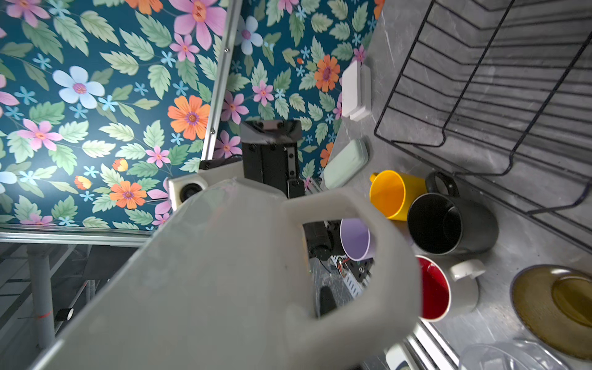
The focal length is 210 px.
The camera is 15 inches above the work surface.
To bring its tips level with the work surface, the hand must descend 13 inches.
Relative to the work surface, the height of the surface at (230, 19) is 15 inches.
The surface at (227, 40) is 15 inches above the work surface.
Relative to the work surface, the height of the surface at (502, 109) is 0 inches.
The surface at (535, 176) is 0 inches above the work surface.
